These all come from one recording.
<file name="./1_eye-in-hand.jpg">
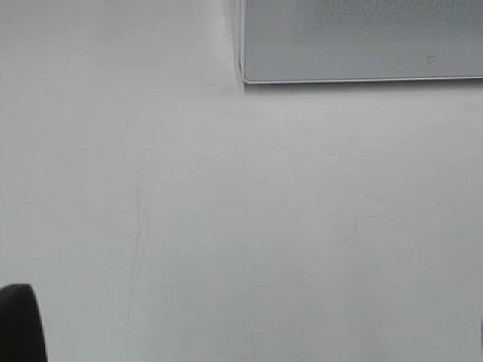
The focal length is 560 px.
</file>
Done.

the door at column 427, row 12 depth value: 47.1 cm
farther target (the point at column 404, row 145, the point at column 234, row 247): the point at column 404, row 145
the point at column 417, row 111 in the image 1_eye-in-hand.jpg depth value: 51.9 cm
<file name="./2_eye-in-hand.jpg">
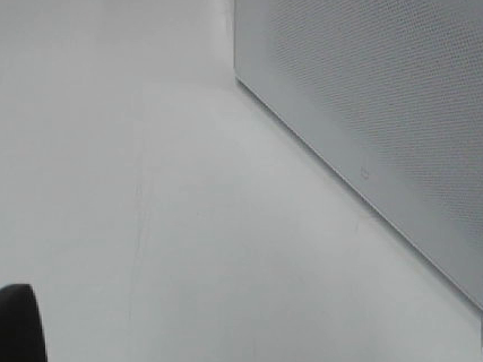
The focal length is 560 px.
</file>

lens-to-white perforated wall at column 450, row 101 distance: 32.0 cm
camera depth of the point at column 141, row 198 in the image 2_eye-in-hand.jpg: 45.4 cm
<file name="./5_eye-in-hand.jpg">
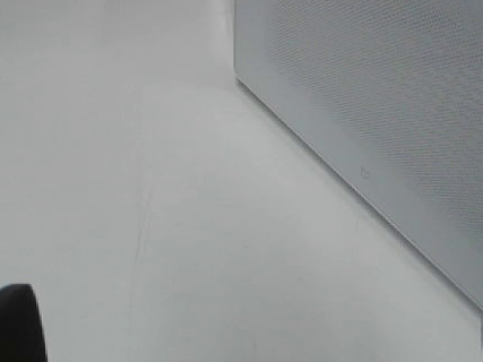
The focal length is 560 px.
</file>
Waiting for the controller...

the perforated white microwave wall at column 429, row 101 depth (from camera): 33.5 cm
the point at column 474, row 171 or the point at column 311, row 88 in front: the point at column 474, row 171
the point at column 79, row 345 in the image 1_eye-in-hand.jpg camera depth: 37.8 cm
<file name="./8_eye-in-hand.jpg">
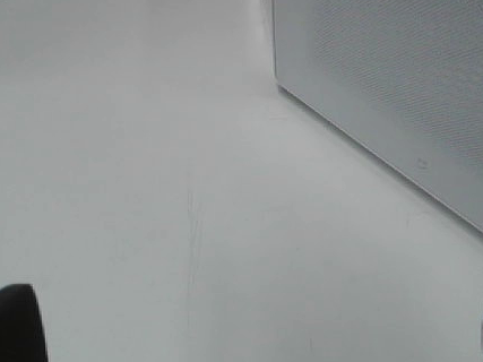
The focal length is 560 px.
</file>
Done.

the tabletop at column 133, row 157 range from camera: 51.0 cm
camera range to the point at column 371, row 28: 39.5 cm
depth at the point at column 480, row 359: 36.3 cm
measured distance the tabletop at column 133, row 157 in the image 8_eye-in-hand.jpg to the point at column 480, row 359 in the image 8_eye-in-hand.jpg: 32.5 cm
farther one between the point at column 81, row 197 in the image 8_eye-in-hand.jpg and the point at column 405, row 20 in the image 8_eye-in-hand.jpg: the point at column 81, row 197 in the image 8_eye-in-hand.jpg
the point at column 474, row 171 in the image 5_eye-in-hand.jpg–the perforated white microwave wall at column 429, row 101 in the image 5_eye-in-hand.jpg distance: 5.0 cm
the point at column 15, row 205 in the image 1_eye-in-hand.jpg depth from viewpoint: 45.1 cm
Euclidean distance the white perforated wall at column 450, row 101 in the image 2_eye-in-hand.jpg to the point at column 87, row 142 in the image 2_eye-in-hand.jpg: 30.8 cm
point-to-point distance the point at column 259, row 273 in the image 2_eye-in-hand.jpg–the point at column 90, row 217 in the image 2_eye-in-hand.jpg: 14.1 cm
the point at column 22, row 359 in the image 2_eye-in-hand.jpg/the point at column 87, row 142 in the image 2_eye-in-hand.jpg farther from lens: the point at column 87, row 142 in the image 2_eye-in-hand.jpg
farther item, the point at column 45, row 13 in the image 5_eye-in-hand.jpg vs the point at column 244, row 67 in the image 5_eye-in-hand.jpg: the point at column 45, row 13 in the image 5_eye-in-hand.jpg
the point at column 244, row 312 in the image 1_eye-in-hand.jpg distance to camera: 39.2 cm
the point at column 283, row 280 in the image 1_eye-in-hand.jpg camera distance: 40.7 cm
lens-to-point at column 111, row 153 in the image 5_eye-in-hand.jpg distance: 48.6 cm
